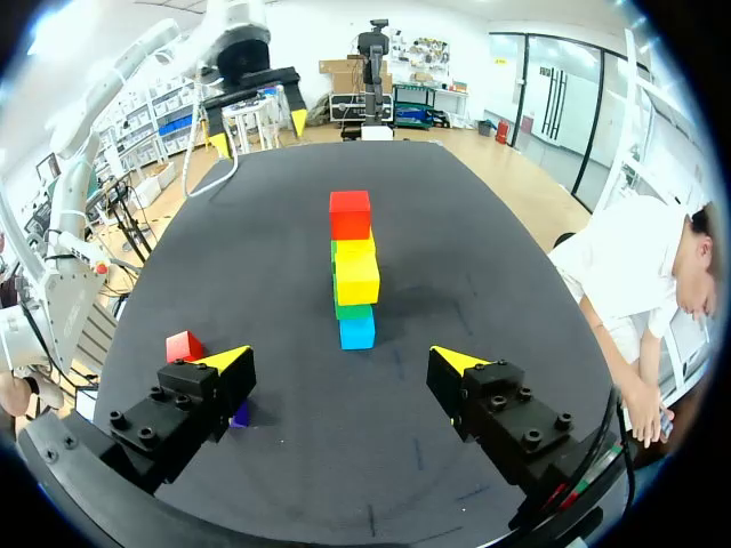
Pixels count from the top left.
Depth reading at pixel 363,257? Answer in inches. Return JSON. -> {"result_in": 7.2}
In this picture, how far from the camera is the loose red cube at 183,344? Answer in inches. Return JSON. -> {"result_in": 7.3}
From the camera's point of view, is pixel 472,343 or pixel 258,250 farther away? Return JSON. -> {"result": "pixel 258,250"}
